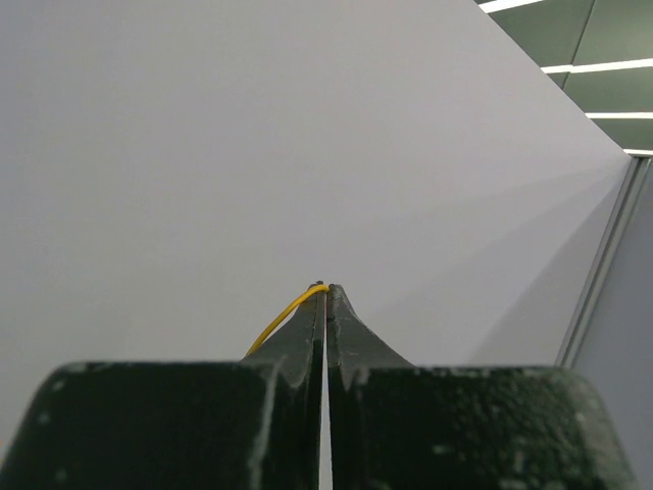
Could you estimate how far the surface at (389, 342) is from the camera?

55.5cm

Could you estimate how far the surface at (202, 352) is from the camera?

39.3cm

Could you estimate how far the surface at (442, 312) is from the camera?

60.7cm

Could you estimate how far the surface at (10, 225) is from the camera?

27.8cm

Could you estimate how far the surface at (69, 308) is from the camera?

31.4cm

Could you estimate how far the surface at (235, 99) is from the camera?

34.0cm

